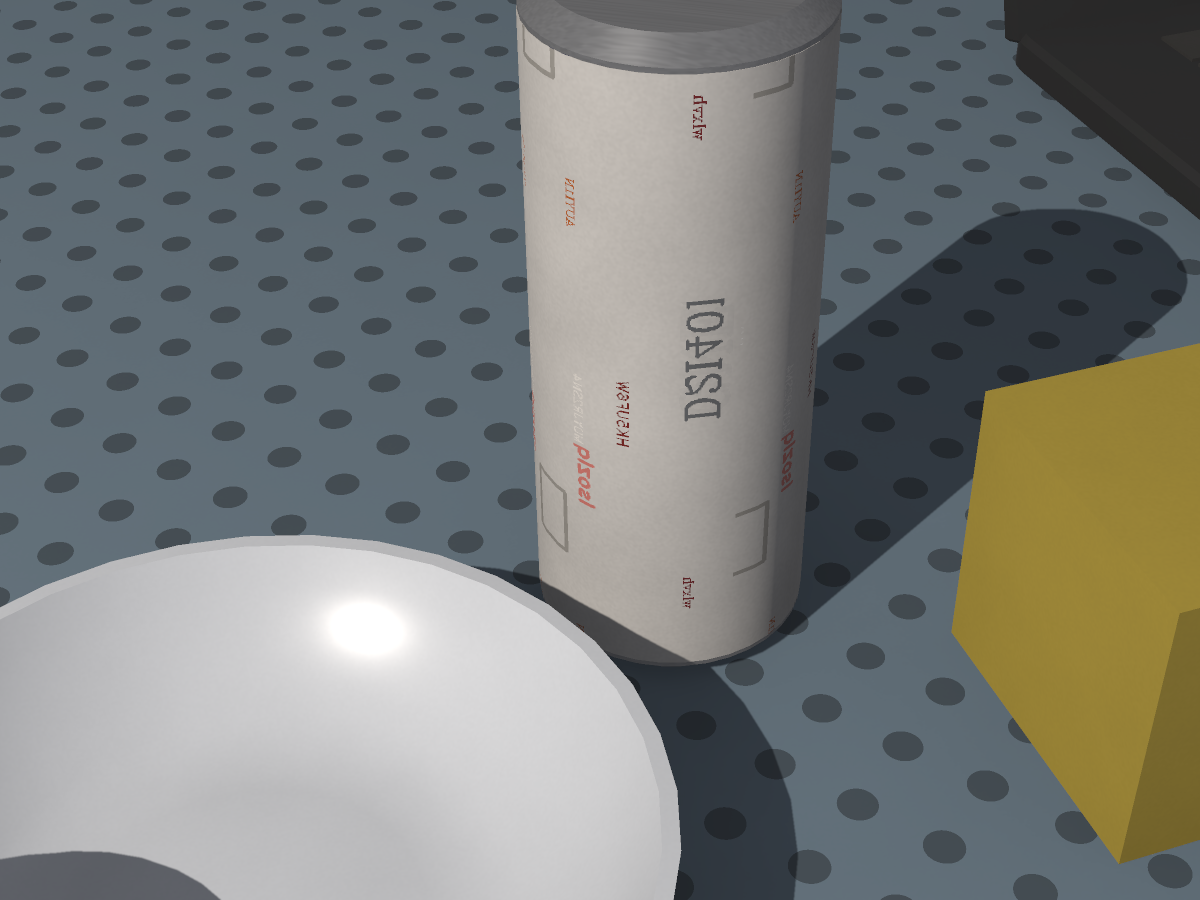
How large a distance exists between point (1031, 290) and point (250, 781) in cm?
24.0

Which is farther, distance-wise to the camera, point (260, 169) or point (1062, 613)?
point (260, 169)

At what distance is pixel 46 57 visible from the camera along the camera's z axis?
1.915ft

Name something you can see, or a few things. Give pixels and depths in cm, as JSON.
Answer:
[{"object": "can", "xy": [674, 309], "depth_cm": 31.0}]

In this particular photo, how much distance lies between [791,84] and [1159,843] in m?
0.147

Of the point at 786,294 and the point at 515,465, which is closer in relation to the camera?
the point at 786,294

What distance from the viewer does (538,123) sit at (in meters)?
0.304

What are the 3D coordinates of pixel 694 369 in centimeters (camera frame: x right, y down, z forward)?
(1.6, -1.4, 31.8)

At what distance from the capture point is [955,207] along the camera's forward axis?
0.505 metres

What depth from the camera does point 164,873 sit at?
32.2cm

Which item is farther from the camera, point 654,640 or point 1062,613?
point 654,640

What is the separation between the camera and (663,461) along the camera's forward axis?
12.99 inches

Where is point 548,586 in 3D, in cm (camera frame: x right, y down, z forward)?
(-1.0, 2.7, 36.9)

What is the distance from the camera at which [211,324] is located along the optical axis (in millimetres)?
464

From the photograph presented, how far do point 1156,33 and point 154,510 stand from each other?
336 millimetres

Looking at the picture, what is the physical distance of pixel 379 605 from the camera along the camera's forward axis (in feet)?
1.149

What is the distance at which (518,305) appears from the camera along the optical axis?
0.469 meters
